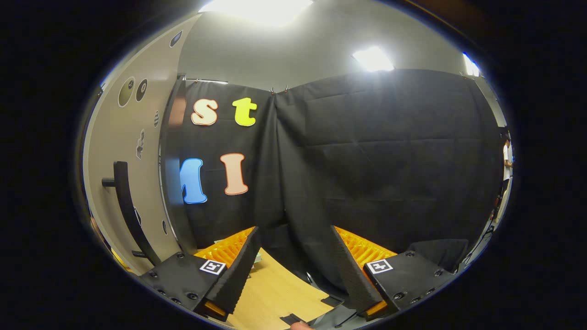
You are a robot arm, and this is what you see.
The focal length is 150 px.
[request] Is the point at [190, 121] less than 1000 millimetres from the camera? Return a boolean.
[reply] true
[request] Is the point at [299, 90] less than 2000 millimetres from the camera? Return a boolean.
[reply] true
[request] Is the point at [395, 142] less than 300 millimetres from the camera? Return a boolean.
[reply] false
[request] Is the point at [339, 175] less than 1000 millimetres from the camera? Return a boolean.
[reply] true
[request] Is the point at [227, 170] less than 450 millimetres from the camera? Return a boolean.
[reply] false
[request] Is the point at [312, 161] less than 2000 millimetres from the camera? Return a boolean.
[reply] true
